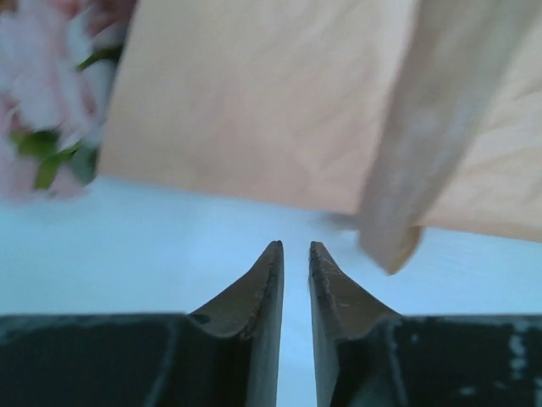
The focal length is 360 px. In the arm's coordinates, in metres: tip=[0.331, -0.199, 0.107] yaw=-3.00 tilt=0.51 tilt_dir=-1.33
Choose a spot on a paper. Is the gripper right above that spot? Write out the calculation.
Paper: at (261, 93)
Where the gripper would land: (302, 197)
Gap right in the image ≈ -0.018 m
Gap up in the image ≈ 0.057 m
Image right, in the arm's axes = (cos(yaw), sin(yaw)) = (cos(-3.00), sin(-3.00)) = (-0.990, -0.141)
Image up, in the arm's axes = (-sin(yaw), cos(yaw)) = (0.141, -0.990)
Move = gap right * image right + gap up * image up = -0.018 * (-0.990, -0.141) + 0.057 * (0.141, -0.990) = (0.026, -0.054) m
Target = tip + move = (0.331, -0.199) + (0.026, -0.054) = (0.357, -0.253) m
Distance to move = sqrt(0.026^2 + (-0.054)^2) = 0.060 m
Lined up (within 0.02 m)? 0.060 >= 0.02, so no
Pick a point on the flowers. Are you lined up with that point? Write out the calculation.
Flowers: at (24, 93)
Where the gripper would land: (302, 197)
Gap right in the image ≈ -0.117 m
Gap up in the image ≈ 0.059 m
Image right, in the arm's axes = (cos(yaw), sin(yaw)) = (cos(-3.00), sin(-3.00)) = (-0.990, -0.141)
Image up, in the arm's axes = (-sin(yaw), cos(yaw)) = (0.141, -0.990)
Move = gap right * image right + gap up * image up = -0.117 * (-0.990, -0.141) + 0.059 * (0.141, -0.990) = (0.124, -0.042) m
Target = tip + move = (0.331, -0.199) + (0.124, -0.042) = (0.455, -0.241) m
Distance to move = sqrt(0.124^2 + (-0.042)^2) = 0.131 m
Lined up (within 0.02 m)? 0.131 >= 0.02, so no
